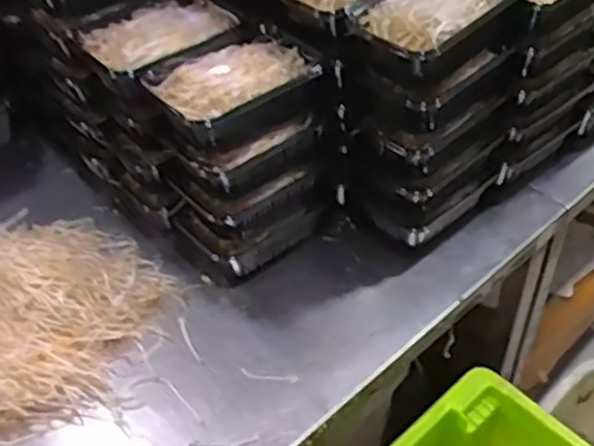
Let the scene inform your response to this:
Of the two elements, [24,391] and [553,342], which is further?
[553,342]

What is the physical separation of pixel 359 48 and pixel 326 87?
0.073 metres

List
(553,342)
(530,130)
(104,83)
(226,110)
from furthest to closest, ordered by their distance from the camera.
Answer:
(553,342), (530,130), (104,83), (226,110)

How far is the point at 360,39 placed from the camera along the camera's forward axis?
2.663ft

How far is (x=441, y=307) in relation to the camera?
882 mm

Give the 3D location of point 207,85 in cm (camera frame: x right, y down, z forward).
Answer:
(-9.2, -14.3, 79.2)

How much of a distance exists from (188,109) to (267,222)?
0.183m

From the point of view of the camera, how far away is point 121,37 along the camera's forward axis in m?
0.868

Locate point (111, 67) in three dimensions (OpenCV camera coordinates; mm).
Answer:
(-208, -176, 867)

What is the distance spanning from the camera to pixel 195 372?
0.839 metres

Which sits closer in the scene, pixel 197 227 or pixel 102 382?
pixel 102 382

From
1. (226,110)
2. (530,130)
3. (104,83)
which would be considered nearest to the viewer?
(226,110)

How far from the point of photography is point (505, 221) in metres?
0.991

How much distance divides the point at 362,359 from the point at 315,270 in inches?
5.88

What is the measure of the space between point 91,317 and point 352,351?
0.974 feet

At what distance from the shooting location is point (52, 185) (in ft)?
3.515

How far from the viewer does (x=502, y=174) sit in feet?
3.266

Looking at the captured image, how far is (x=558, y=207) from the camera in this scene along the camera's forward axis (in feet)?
3.283

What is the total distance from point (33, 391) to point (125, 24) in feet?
1.372

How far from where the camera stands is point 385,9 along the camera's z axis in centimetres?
80.9

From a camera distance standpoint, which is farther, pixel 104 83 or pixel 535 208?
pixel 535 208

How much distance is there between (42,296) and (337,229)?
0.376 metres

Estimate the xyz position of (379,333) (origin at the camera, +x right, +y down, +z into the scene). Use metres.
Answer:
(0.097, 0.129, 0.861)
